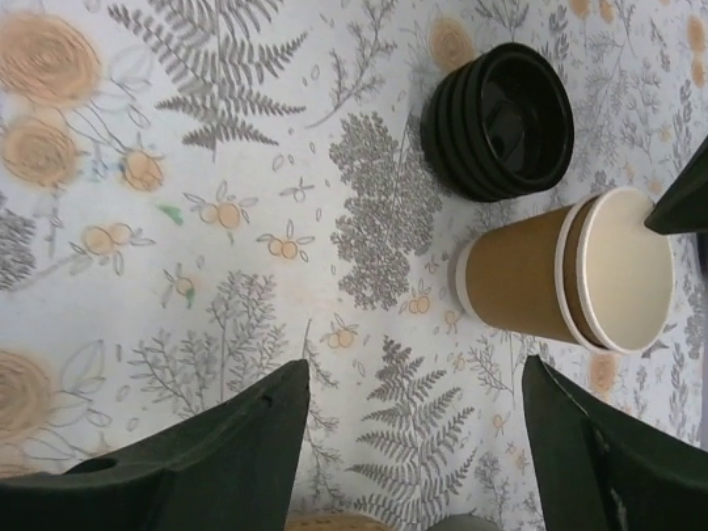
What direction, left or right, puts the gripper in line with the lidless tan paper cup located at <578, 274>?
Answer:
right
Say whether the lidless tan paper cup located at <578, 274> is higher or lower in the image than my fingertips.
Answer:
higher
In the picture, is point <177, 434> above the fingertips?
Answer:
no
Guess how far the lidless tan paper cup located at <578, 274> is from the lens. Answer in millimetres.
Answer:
245 mm
